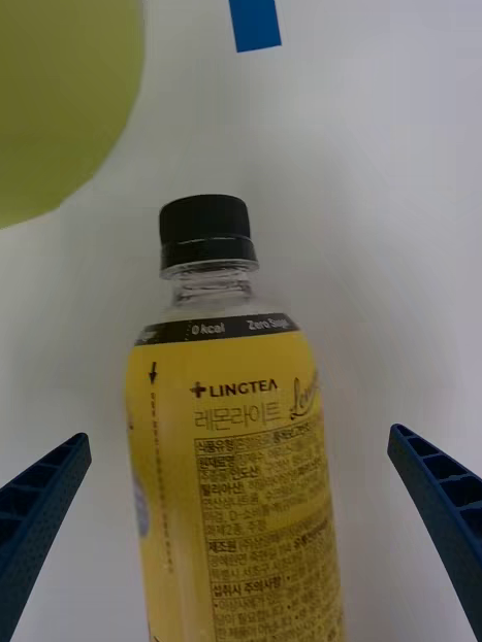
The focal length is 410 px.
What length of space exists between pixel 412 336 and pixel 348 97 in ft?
0.338

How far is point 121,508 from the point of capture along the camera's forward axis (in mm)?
166

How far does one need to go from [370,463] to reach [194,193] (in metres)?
0.133

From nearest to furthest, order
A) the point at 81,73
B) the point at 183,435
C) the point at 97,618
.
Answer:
1. the point at 183,435
2. the point at 81,73
3. the point at 97,618

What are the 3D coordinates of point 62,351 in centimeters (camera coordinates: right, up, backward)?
(-7.4, -1.3, -16.7)

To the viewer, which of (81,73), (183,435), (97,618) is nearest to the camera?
(183,435)

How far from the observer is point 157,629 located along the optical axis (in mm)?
112

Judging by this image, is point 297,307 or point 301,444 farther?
point 297,307

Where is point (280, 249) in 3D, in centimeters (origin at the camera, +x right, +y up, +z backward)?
(1.6, 2.9, -16.7)

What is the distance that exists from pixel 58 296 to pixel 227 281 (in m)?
0.085

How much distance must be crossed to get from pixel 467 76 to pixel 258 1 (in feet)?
0.303

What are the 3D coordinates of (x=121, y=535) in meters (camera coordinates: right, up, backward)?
(-0.050, -0.089, -0.166)

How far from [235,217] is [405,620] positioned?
0.574 feet

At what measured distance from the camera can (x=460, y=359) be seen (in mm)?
166

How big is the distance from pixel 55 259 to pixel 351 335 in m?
0.127

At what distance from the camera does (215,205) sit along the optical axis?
0.122m

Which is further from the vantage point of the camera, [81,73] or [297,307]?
[297,307]

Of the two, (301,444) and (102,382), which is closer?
(301,444)

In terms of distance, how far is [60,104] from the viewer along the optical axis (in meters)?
0.126

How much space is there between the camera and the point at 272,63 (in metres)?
0.168

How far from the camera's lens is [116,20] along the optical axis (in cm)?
13.5

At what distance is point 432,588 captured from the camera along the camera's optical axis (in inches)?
6.49

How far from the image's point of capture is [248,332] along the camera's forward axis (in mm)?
110
